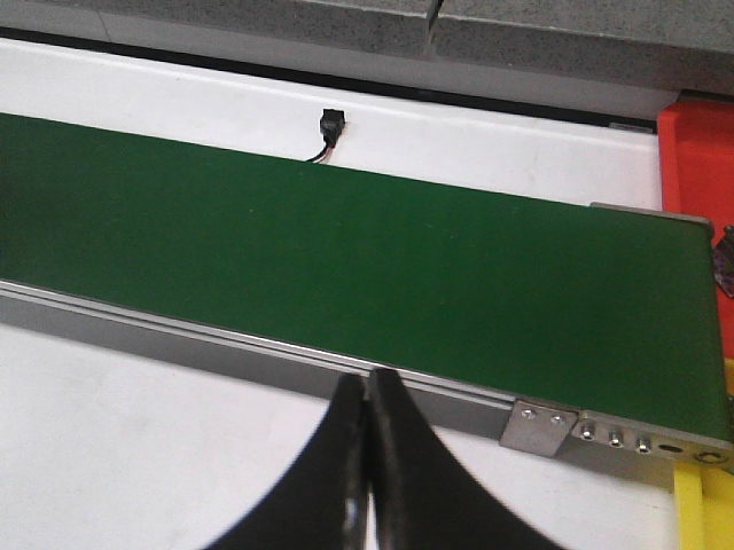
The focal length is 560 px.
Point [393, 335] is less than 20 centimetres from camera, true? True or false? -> False.
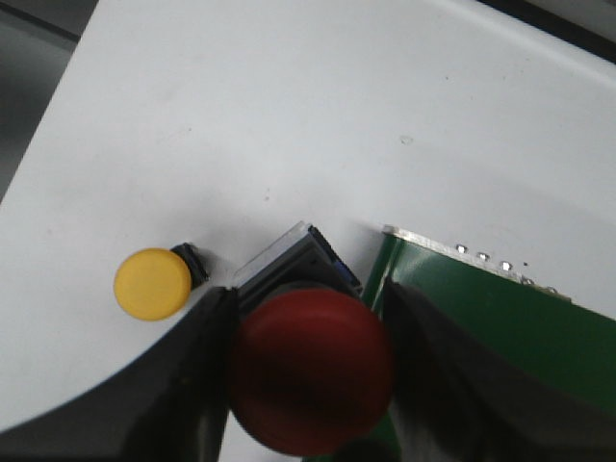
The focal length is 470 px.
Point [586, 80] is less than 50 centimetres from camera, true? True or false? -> True.
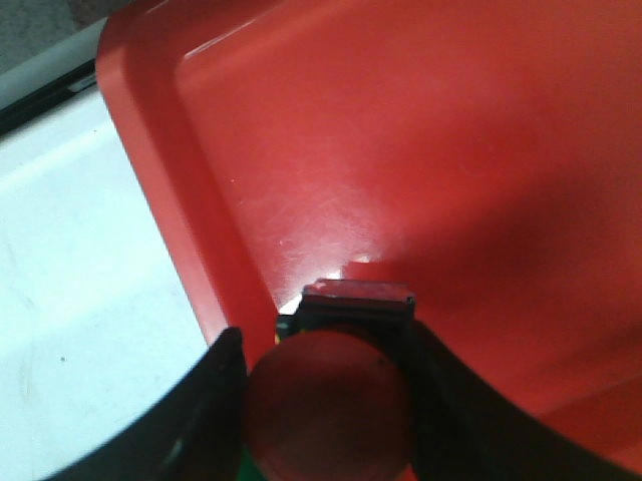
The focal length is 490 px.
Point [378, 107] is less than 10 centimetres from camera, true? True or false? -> False.
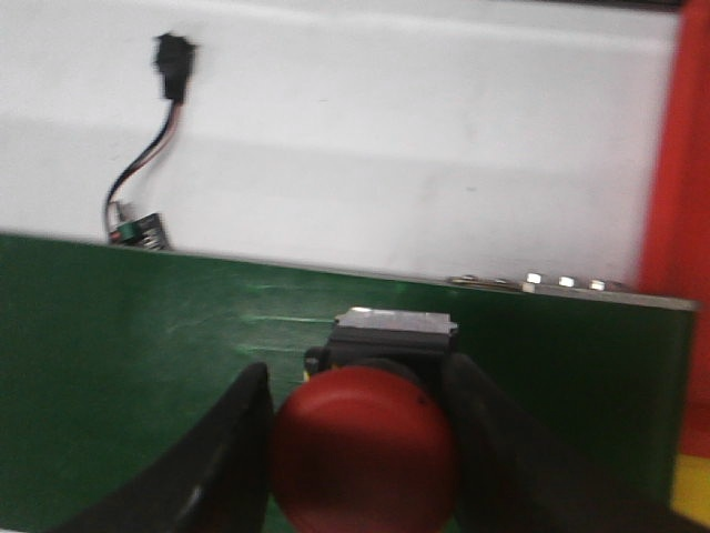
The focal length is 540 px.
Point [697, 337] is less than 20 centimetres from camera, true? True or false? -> False.
